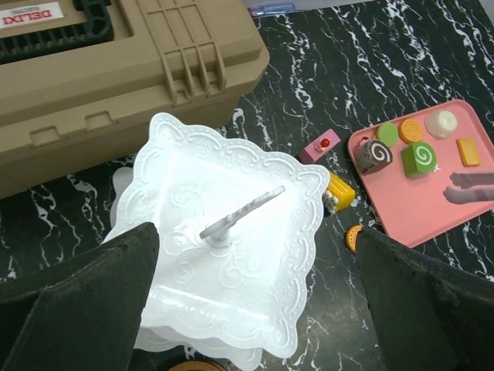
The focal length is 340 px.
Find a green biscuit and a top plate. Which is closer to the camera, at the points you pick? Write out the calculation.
Green biscuit: pixel (417, 154), depth ≈ 58.1 cm
Top plate: pixel (227, 291), depth ≈ 23.8 cm
Depths: 23.8 < 58.1
Closer: top plate
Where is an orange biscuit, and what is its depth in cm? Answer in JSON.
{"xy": [411, 131], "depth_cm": 61.8}
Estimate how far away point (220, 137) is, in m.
0.26
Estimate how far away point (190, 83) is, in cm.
33.5
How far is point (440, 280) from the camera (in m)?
0.08
